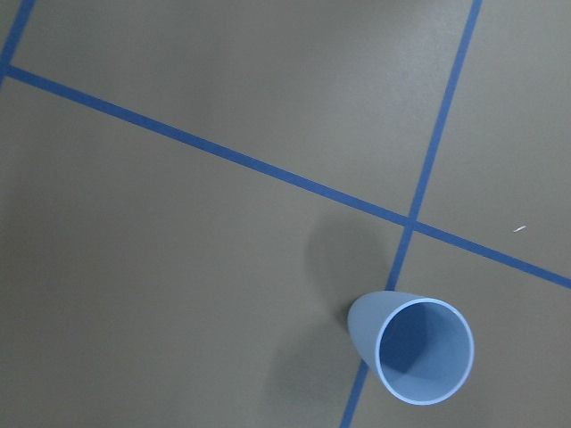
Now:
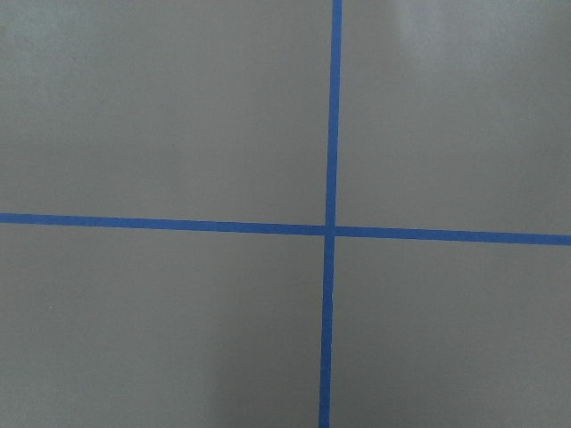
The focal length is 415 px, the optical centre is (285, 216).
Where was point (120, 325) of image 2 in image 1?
out of view
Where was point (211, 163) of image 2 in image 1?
out of view
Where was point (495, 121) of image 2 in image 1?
[228, 23]
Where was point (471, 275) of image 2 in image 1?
[145, 166]
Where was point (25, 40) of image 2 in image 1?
out of view
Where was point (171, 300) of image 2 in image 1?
out of view
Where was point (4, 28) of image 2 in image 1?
out of view
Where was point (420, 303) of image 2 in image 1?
[80, 178]
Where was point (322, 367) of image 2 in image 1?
out of view
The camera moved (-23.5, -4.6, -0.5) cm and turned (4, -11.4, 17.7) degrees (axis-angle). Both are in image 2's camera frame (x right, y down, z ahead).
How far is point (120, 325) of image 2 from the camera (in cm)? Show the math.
Same point in image 1: out of view, so can't triangulate
Depth ≈ 41.0 cm
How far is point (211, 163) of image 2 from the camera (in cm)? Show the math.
Same point in image 1: out of view, so can't triangulate
Depth ≈ 42.3 cm
